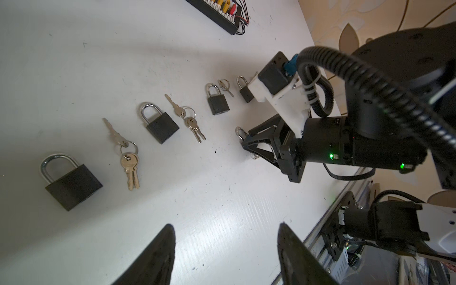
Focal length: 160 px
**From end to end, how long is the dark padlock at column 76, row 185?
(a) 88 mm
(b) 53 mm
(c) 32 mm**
b

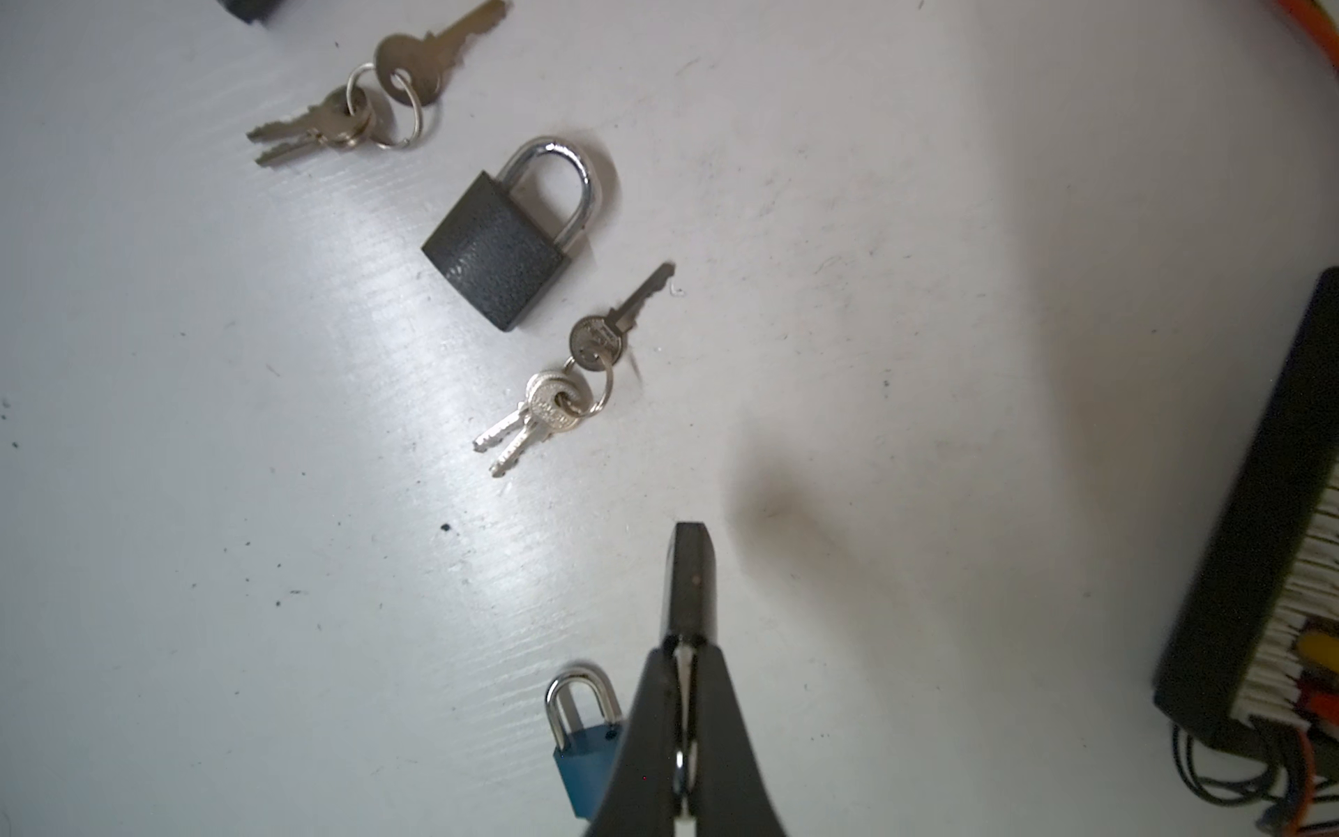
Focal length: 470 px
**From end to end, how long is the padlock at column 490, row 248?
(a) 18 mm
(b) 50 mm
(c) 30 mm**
b

